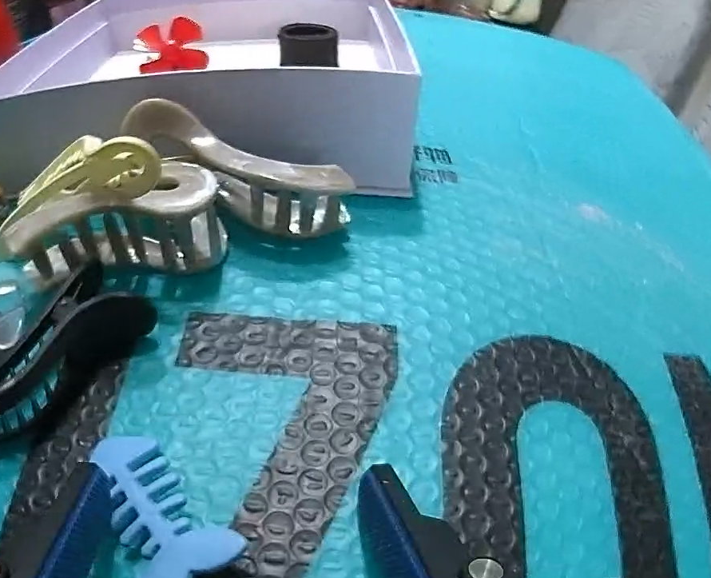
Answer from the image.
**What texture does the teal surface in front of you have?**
Bumpy, like bubble wrap

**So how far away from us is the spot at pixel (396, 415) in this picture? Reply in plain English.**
Looking through the camera, the spot at pixel (396, 415) is about 14.0 cm away.

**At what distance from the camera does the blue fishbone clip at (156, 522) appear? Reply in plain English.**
From where the picture was taken, the blue fishbone clip at (156, 522) is about 10.2 cm away.

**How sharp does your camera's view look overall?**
Slightly soft and grainy

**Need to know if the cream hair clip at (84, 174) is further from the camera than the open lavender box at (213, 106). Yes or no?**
No.

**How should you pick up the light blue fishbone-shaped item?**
Grip it gently across its central spine so the thin prongs don't bend.

